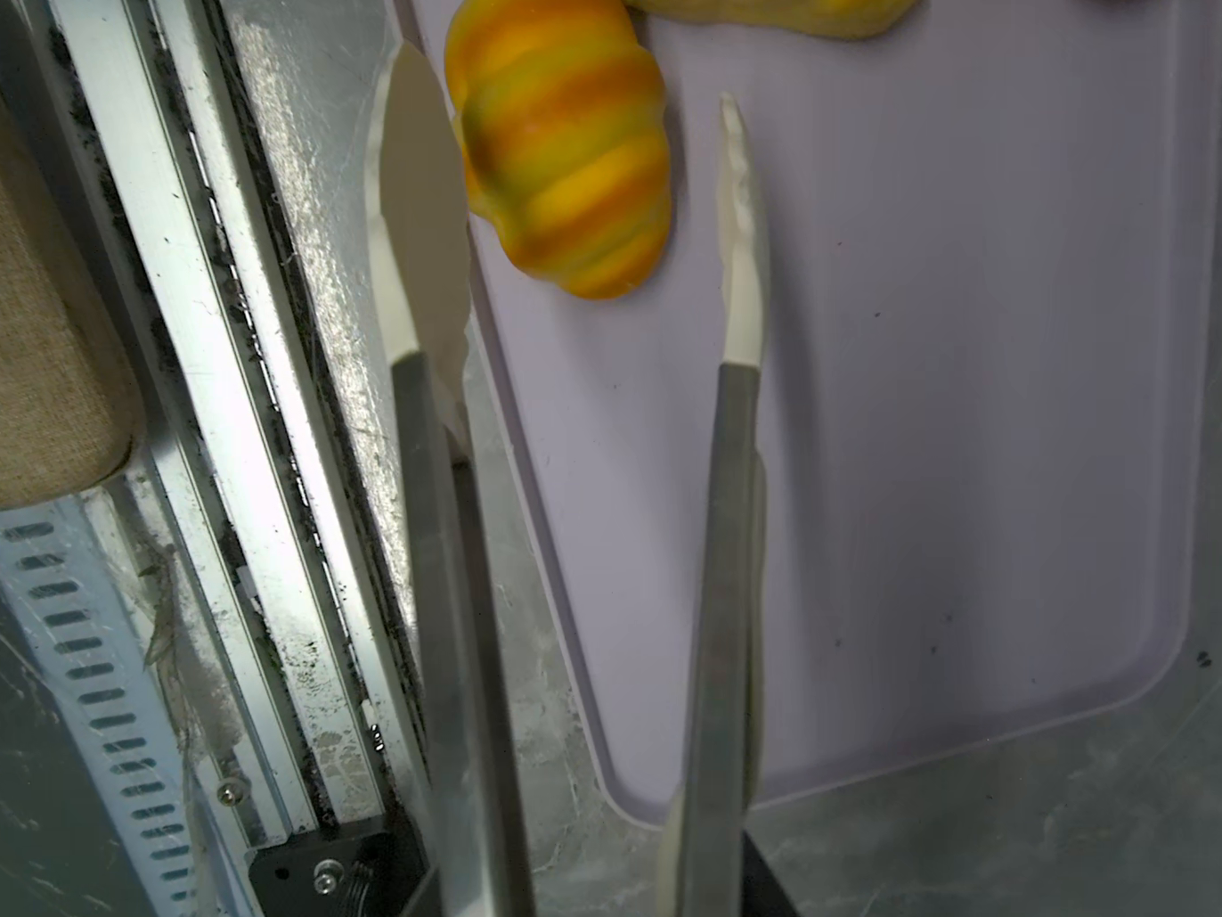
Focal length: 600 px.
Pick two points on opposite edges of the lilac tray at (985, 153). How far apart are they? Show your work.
Real size ~ 28.4 cm
Opposite edges: (508, 430), (1201, 383)
Apparent size = sqrt((1201 - 508)**2 + (430 - 383)**2) = 695 px
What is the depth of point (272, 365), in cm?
21.9
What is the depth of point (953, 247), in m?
0.224
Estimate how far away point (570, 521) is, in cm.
24.1
